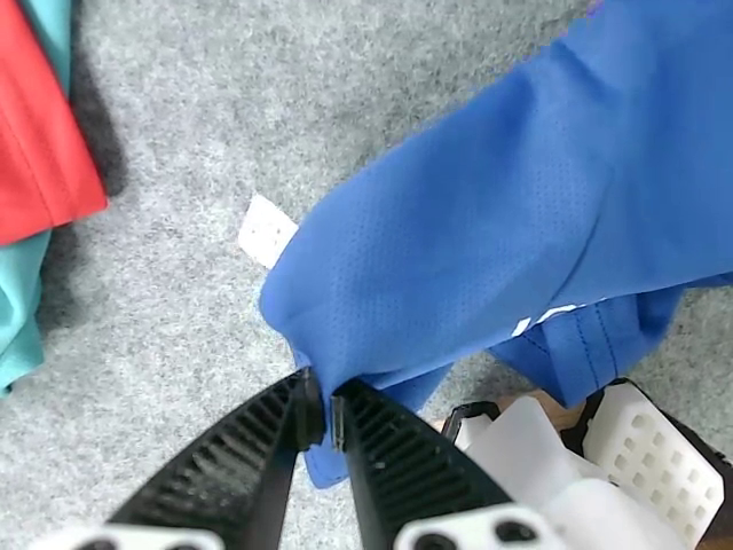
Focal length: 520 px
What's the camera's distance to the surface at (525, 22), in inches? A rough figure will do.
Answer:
6 inches
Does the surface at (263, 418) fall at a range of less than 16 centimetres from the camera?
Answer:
yes
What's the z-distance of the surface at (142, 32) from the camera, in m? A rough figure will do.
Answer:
0.16 metres
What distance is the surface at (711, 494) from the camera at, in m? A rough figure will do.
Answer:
0.18 metres
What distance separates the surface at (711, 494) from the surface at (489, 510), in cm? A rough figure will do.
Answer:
15 centimetres
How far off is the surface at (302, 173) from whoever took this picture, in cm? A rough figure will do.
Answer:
17 centimetres
